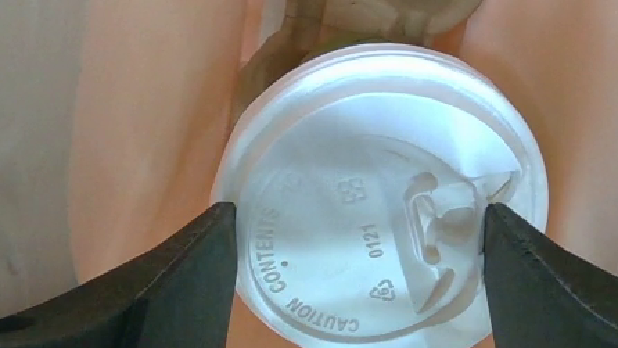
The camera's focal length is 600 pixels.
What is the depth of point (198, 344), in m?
0.11
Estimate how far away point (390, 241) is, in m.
0.15
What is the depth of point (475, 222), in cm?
14.9
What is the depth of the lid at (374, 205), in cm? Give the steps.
Physical size ≈ 8.1 cm
Opposite edges: (301, 345), (452, 58)
Size in pixels = √((452 - 301)² + (345 - 58)²) = 324 px
Distance from the camera = focal length · physical size / size in pixels = 600 · 8.1 / 324 = 15.0 cm
